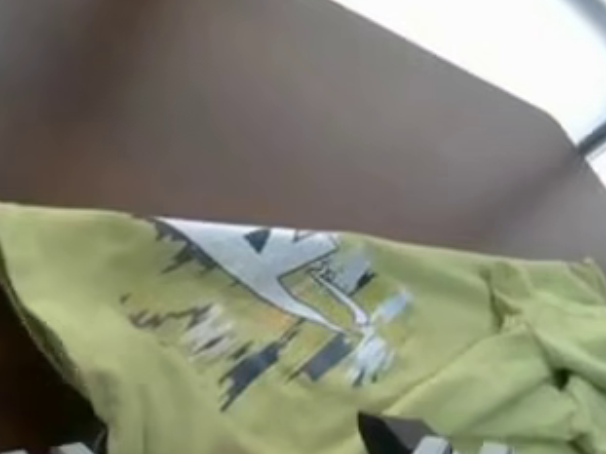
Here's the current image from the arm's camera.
The point at (230, 98): more than 1000mm from the lens or not? Reply YES or NO.
Answer: NO
What depth does the camera see the point at (351, 378) at? A rough figure will do. Reply in plain English.
Answer: The z-distance from the camera to the point at (351, 378) is 314mm.
I want to know how far the point at (88, 189) is from the camera. A rough figure will do. Reply in plain English.
Answer: In this image, the depth of the point at (88, 189) is roughly 282mm.
I'd like to know how much farther the point at (94, 0) is than the point at (82, 156) from where the camera is. A rough figure will do. Reply in plain English.
Answer: How much farther the point at (94, 0) is than the point at (82, 156) from the camera: 89mm.
100mm — is the point at (258, 371) closer than that to the camera? Reply YES or NO.
Answer: NO
How far are the point at (88, 189) and the point at (258, 371) from each other? A rough figure will do. Reply in plain English.
Answer: The distance separating the point at (88, 189) and the point at (258, 371) is roughly 112mm.
How far is the point at (104, 193) from where the picture was taken? A rough figure will do. Reply in plain English.
Answer: Along the camera's viewing axis, the point at (104, 193) is 287mm out.
